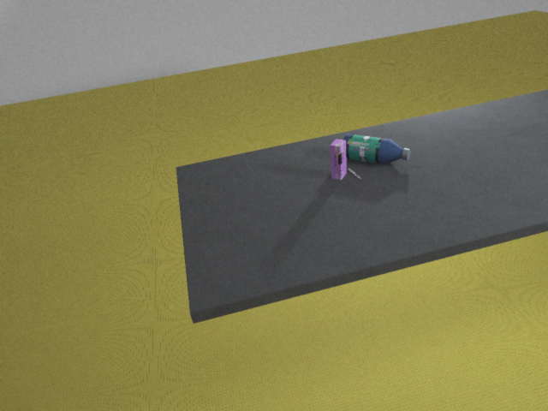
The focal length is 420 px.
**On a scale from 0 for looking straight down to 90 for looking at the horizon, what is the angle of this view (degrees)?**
Approximately 57°

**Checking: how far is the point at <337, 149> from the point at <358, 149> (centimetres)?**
Approximately 11 cm

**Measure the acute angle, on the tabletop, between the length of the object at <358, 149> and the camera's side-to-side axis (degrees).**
Approximately 31°

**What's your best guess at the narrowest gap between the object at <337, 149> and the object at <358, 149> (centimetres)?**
Approximately 6 cm

